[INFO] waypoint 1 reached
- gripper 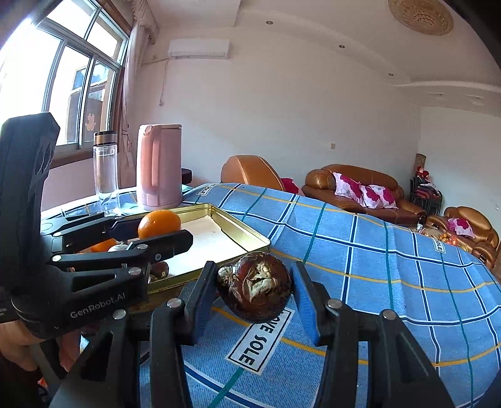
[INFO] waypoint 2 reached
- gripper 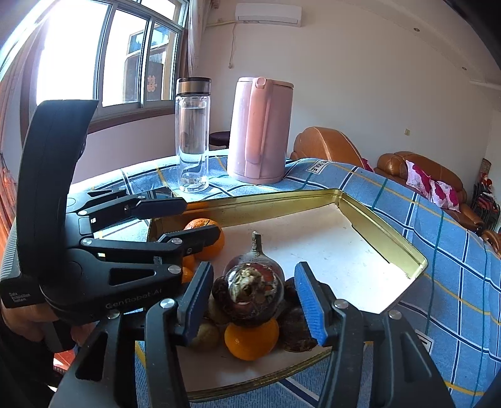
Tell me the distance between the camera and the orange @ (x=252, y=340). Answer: Roughly 10.5 cm
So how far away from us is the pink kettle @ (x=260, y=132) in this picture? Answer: Roughly 30.6 cm
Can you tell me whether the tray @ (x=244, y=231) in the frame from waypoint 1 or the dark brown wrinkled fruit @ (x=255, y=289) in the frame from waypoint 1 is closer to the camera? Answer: The dark brown wrinkled fruit
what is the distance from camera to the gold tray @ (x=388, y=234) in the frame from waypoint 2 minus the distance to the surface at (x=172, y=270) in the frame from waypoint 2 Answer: Roughly 12.0 cm
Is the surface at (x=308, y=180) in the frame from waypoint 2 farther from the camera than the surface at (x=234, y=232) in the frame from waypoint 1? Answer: Yes
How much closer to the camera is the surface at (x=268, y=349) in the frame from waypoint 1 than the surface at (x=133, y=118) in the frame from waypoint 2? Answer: 96.3 cm
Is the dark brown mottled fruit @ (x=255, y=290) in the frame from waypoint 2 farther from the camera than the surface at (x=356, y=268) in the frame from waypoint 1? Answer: No
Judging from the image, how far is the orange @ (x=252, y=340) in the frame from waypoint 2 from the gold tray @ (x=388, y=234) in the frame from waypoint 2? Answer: Roughly 22.3 cm
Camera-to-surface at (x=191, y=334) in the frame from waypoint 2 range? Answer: Roughly 6.3 cm
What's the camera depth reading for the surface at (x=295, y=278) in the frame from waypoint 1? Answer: Roughly 10.1 cm
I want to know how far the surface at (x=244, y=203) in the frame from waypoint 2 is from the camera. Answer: Roughly 24.9 cm
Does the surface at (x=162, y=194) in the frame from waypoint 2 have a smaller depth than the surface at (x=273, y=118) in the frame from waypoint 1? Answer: Yes
